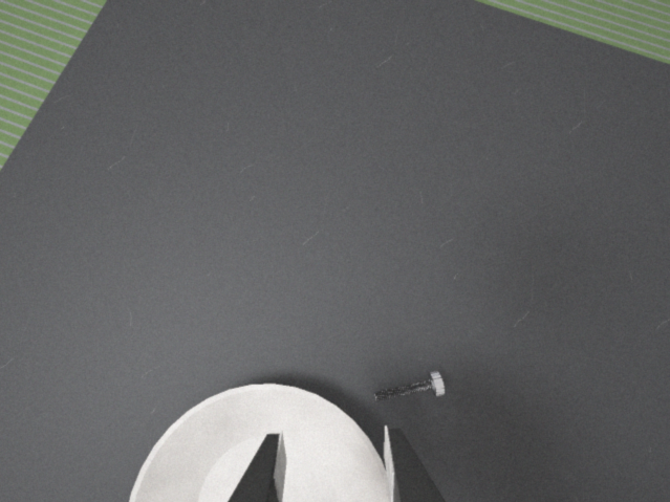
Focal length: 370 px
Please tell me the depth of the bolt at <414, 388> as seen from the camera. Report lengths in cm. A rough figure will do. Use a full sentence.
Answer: From the viewpoint of this photo, the bolt at <414, 388> is 23 cm away.
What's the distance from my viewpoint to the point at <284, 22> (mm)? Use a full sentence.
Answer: The point at <284, 22> lies at roughly 294 mm from the camera.
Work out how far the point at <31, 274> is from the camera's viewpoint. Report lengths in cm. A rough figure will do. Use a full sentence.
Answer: From the lens, the point at <31, 274> is about 25 cm away.
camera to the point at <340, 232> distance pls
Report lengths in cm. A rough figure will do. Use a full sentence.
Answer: The point at <340, 232> is at a depth of 26 cm.
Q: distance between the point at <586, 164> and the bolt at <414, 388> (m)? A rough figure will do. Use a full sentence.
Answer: As the crow flies, the point at <586, 164> to the bolt at <414, 388> is 0.20 m.
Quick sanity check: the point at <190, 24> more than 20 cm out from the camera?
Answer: Yes
